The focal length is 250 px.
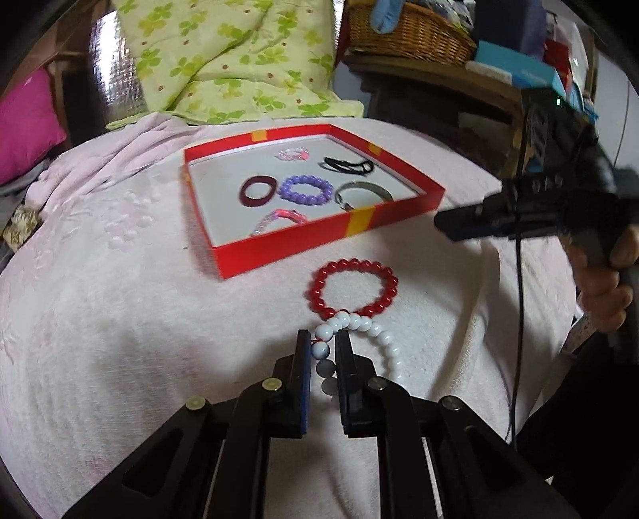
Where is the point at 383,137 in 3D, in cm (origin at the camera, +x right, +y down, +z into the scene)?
(15.1, -31.8, 49.4)

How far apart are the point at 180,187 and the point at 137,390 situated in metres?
0.258

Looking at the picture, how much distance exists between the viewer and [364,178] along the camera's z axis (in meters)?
0.299

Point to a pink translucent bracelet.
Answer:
(280,220)

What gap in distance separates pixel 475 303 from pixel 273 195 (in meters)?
0.222

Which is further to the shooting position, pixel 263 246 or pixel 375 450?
pixel 263 246

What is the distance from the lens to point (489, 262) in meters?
0.208

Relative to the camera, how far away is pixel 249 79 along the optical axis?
0.596 meters

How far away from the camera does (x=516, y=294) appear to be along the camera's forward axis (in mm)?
193

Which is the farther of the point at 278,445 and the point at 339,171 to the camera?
the point at 339,171

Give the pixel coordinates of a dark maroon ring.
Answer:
(258,192)

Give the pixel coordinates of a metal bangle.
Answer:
(364, 194)

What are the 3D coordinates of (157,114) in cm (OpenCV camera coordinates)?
(-35.7, -35.1, 36.4)

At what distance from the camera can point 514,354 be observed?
0.149 meters

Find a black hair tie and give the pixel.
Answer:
[348,165]

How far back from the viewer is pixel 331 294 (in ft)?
0.577

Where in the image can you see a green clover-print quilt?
[240,60]

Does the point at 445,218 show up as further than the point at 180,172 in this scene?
No

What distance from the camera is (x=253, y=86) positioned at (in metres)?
0.606

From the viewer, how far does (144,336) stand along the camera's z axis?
0.135 metres

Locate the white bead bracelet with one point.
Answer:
(372, 339)

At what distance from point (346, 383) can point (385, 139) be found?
0.554 m

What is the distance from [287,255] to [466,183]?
384 mm
